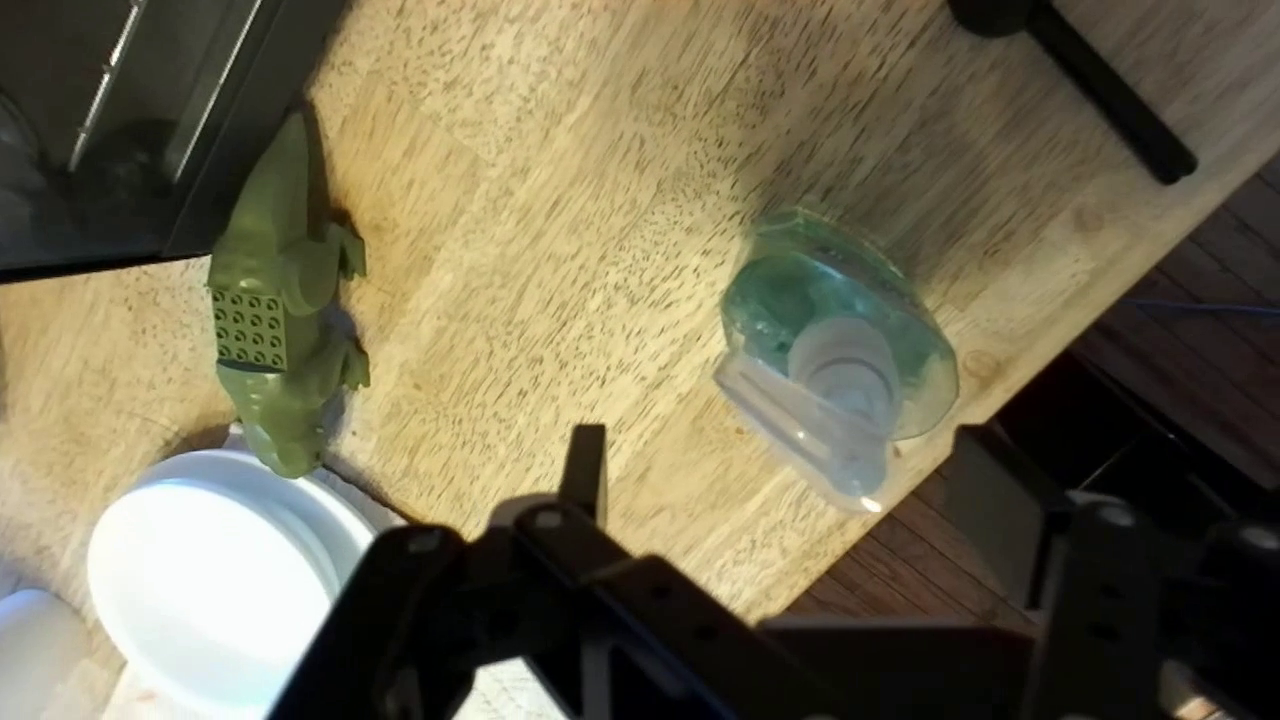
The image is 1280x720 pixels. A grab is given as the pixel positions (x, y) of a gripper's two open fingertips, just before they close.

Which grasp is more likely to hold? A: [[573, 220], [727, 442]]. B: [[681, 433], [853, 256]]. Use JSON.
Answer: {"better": "B", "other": "slips"}

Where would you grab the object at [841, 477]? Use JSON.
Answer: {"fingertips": [[748, 440], [879, 327]]}

